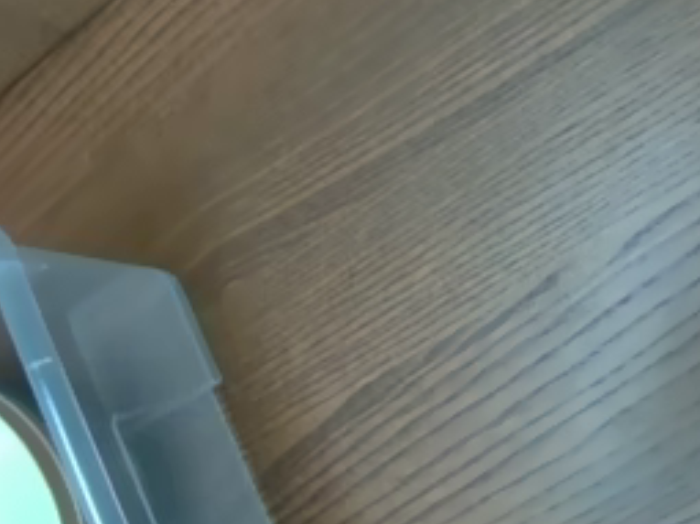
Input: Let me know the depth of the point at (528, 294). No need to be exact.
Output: 40 cm
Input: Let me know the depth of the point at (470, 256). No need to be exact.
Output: 41 cm
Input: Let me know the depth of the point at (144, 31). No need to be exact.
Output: 49 cm
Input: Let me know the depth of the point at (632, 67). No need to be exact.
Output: 38 cm
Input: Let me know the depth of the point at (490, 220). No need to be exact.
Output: 41 cm
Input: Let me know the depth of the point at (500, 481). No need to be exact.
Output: 41 cm
